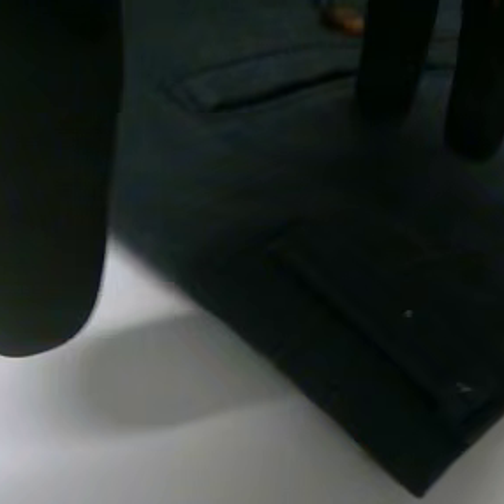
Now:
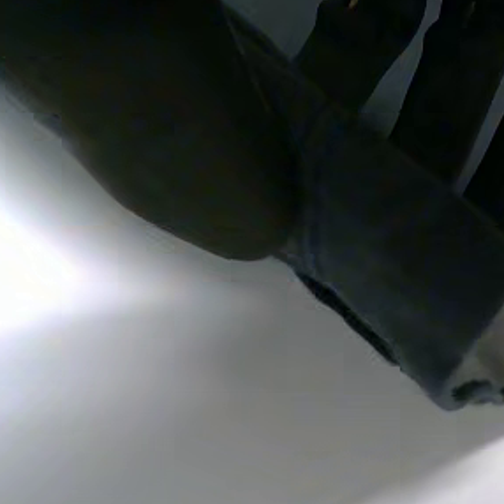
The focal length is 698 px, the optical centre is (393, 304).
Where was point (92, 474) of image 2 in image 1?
out of view
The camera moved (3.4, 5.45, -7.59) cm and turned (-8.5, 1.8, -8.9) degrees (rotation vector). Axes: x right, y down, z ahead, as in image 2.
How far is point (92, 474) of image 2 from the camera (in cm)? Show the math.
Same point in image 1: out of view, so can't triangulate
Depth ≈ 16.7 cm
